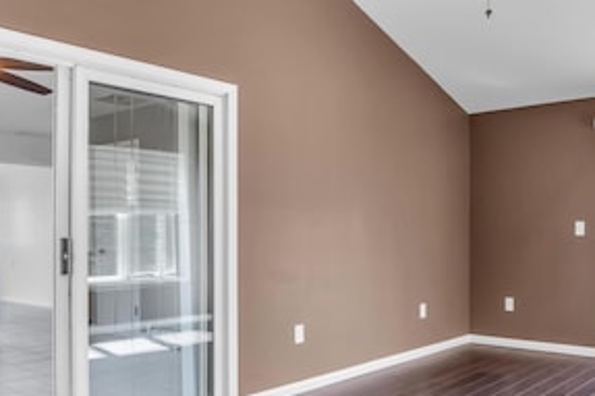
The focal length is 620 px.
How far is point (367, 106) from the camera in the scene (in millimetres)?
4964

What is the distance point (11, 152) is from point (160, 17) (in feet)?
21.8

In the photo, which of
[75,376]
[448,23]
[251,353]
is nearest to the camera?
[75,376]

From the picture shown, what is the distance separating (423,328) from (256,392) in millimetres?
1980

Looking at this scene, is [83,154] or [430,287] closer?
[83,154]

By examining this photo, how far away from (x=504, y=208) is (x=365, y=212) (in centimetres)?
168

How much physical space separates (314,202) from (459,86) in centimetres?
210

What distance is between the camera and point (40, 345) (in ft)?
21.6

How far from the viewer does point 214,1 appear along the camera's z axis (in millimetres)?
3943

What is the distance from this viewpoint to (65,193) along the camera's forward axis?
133 inches

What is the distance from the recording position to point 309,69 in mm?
4513

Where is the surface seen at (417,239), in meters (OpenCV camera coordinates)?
(1.09, 0.37, 5.39)

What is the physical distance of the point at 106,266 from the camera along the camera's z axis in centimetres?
352

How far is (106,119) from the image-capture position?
357cm

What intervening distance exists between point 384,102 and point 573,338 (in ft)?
8.79

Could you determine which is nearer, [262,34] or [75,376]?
[75,376]

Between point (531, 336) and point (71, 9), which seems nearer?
point (71, 9)

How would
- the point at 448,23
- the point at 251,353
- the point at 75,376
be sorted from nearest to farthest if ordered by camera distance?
the point at 75,376, the point at 251,353, the point at 448,23

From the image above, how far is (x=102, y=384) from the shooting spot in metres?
3.47

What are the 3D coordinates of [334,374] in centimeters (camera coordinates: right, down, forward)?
(29, 130, 450)

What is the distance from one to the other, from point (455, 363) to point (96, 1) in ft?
12.0

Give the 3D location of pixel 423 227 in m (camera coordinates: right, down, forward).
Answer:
(1.16, 0.26, 5.46)

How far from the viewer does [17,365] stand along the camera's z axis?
559cm
